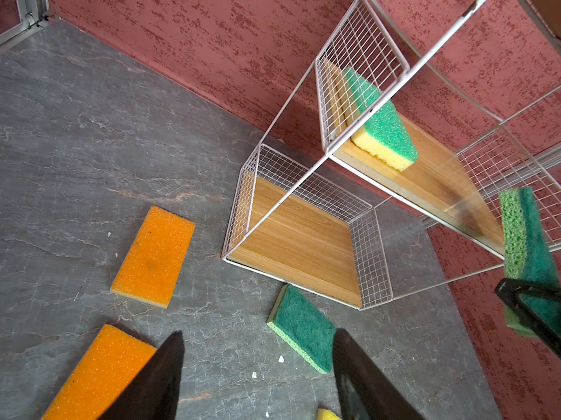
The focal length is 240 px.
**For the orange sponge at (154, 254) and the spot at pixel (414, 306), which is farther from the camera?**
The spot at pixel (414, 306).

